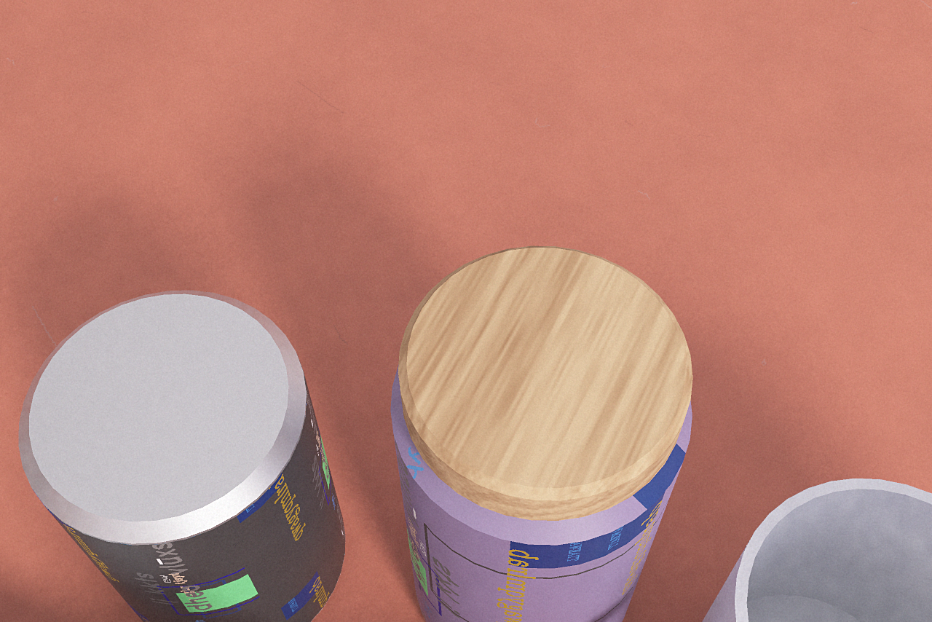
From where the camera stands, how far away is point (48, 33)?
0.509 metres

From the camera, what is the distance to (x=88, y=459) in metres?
0.267

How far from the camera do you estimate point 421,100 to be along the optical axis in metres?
0.484

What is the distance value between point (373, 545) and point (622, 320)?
160 millimetres

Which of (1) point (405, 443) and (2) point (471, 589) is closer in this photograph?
(1) point (405, 443)

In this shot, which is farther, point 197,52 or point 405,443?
point 197,52

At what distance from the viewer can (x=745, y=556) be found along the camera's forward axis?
27.3 cm

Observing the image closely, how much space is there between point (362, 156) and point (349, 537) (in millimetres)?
173

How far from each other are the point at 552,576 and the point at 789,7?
35.9cm

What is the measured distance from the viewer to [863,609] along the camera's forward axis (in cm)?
34.3

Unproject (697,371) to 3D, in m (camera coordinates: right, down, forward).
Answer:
(0.087, 0.023, 0.406)

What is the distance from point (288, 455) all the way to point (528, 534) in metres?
0.068

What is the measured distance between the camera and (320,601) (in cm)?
34.8

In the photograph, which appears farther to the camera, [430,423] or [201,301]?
[201,301]

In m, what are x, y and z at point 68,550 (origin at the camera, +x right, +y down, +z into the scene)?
(-0.136, 0.082, 0.369)

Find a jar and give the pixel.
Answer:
[537,435]

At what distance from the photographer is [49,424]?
0.272m

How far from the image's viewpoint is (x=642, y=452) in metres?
0.229
